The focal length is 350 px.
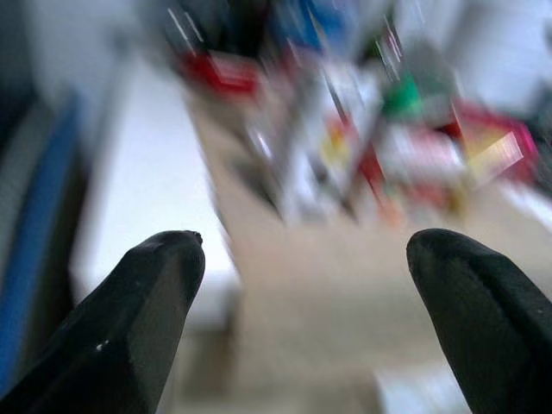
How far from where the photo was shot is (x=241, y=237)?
201 millimetres

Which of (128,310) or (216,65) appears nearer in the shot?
(128,310)

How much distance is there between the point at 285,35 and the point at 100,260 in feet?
0.652

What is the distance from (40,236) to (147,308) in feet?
0.868

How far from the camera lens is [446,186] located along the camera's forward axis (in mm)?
242

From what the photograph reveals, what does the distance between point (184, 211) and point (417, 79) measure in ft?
0.565

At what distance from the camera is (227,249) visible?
0.623ft

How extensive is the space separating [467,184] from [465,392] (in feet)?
0.734

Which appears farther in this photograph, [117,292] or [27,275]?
[27,275]

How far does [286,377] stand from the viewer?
202 mm

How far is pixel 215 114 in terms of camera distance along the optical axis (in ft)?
1.155

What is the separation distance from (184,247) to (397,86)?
0.195m

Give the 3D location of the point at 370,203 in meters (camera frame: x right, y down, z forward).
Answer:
(0.061, -0.004, 0.235)

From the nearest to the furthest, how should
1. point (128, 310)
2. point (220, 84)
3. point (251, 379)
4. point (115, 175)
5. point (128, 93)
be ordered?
1. point (128, 310)
2. point (251, 379)
3. point (115, 175)
4. point (128, 93)
5. point (220, 84)

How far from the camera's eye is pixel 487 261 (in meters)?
0.072

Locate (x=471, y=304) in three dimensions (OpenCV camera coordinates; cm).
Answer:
(4.0, 2.0, 7.2)

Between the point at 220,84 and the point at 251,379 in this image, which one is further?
the point at 220,84

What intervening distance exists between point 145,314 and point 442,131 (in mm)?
215

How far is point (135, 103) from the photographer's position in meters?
0.329

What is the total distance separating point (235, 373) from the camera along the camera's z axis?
18.2 cm

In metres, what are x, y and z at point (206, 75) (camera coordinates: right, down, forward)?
(-0.090, -0.165, 0.428)

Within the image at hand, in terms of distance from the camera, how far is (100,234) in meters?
0.179

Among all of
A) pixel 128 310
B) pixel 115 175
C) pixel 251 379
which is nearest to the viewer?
pixel 128 310
